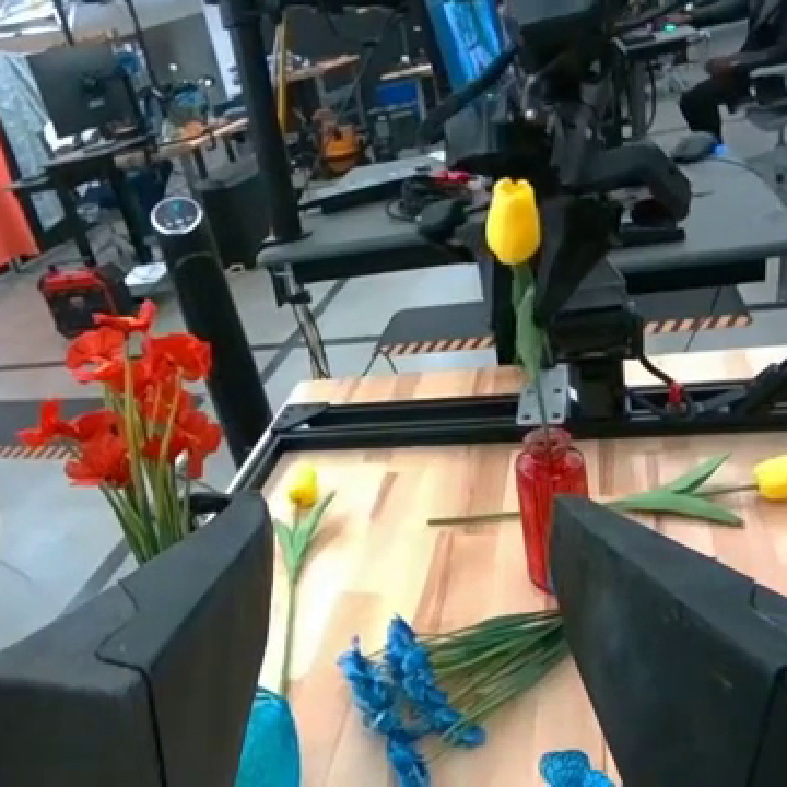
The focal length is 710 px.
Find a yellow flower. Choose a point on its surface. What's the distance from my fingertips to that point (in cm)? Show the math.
Where the fingertips would meet: pixel (415, 523), depth ≈ 11.0 cm
Yellow flower: pixel (510, 226), depth ≈ 38.9 cm
Forward = object depth - fingertip depth = 38.9 - 11.0 = 27.9 cm
Right of the fingertips ≈ 7.8 cm
Down from the fingertips ≈ -11.4 cm
Straight-line distance = √(forward² + right² + down²) = √(27.9² + 7.8² + (-11.4)²) = 31.1 cm
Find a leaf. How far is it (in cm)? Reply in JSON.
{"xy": [685, 484], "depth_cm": 63.0}
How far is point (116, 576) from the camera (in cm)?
210.2
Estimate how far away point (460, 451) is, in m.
0.770
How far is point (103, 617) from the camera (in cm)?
6.7
